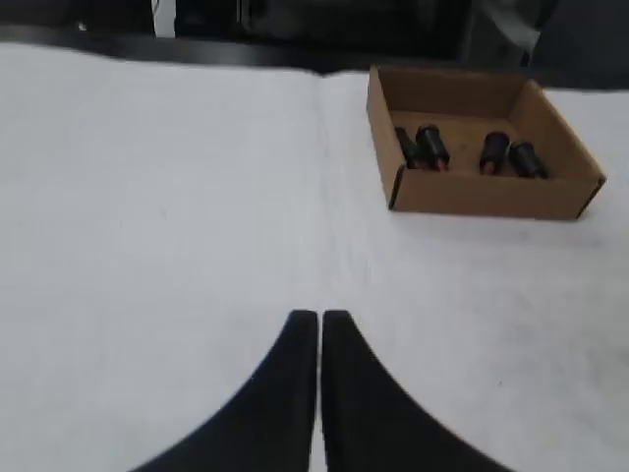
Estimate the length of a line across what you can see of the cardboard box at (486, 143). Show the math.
Real size: about 16.4 cm
Opposite edges: (372, 137), (586, 150)
Apparent size = sqrt((586 - 372)^2 + (150 - 137)^2) = 214 px
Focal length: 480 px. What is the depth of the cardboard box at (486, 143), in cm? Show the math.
Distance = focal length * real size / apparent size = 480 * 16.4 / 214 = 36.8 cm
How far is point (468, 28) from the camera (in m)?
1.953
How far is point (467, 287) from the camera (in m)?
0.313
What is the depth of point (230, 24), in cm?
166.1
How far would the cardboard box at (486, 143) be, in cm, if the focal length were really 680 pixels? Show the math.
Distance = focal length * real size / apparent size = 680 * 16.4 / 214 = 52.1 cm
